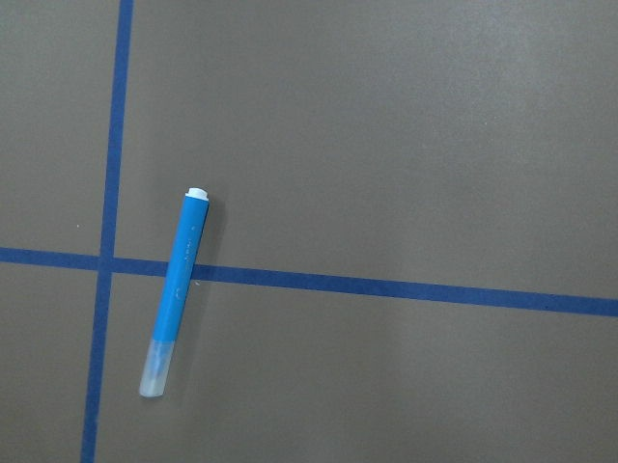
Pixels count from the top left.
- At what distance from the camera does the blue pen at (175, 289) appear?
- Estimated at 27.9cm.
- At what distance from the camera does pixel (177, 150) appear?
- Estimated at 29.5cm.
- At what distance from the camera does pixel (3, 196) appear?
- Estimated at 31.1cm.
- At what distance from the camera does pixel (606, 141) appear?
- Estimated at 26.0cm.
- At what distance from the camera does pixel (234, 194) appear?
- Estimated at 28.9cm.
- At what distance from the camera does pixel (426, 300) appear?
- Estimated at 26.9cm.
